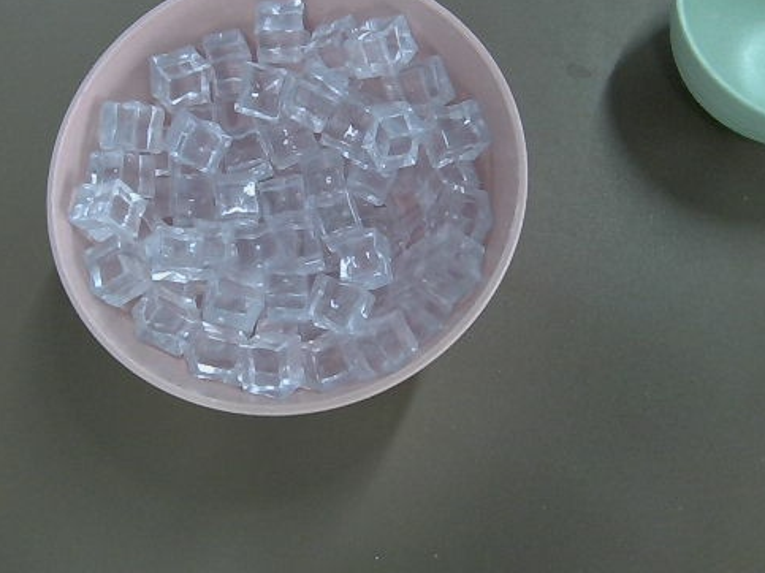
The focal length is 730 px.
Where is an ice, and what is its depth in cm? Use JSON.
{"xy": [179, 72], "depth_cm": 34.8}
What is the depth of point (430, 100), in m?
0.325
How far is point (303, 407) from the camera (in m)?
0.275
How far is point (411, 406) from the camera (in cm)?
35.9
